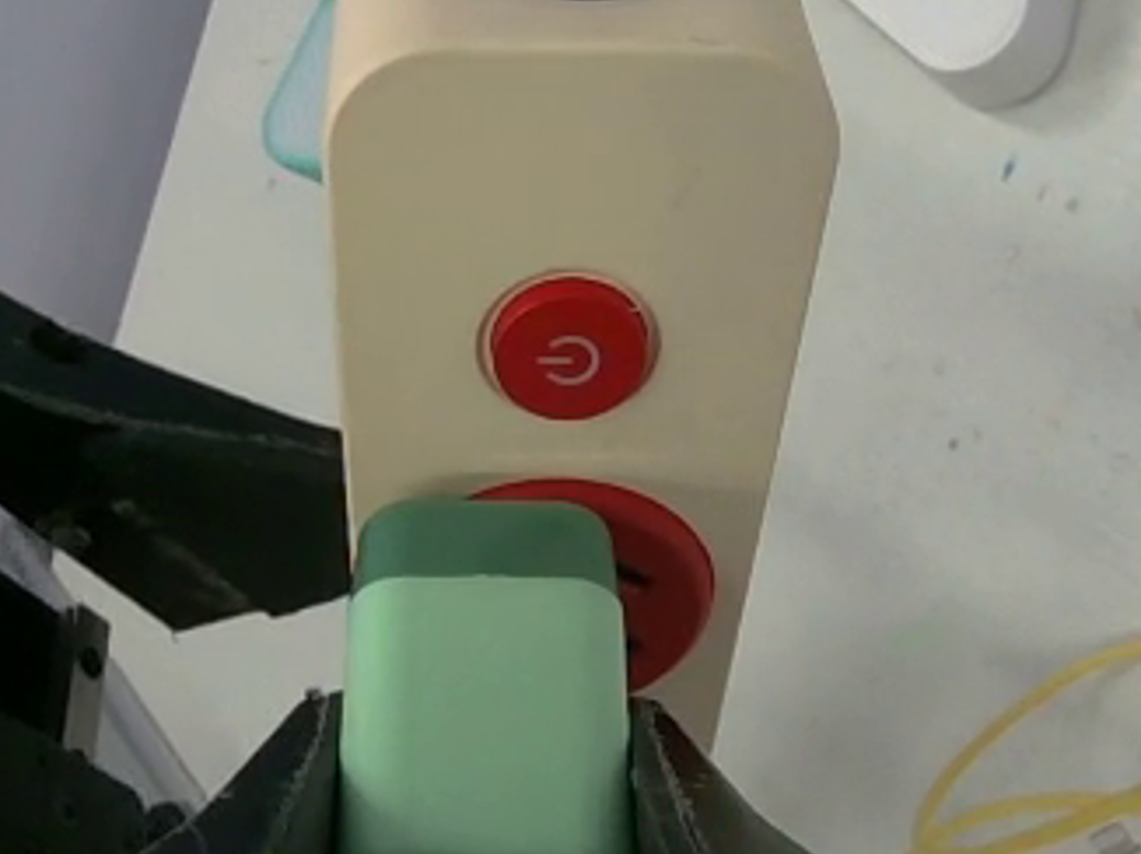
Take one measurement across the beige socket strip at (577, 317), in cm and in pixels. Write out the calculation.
Real span ≈ 4.3 cm
Opposite edges: (338, 296), (798, 338)
Apparent span = √((798 − 338)² + (338 − 296)²) = 462 px
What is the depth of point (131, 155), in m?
0.614
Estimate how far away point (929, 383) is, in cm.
32.6
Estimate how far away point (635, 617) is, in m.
0.154
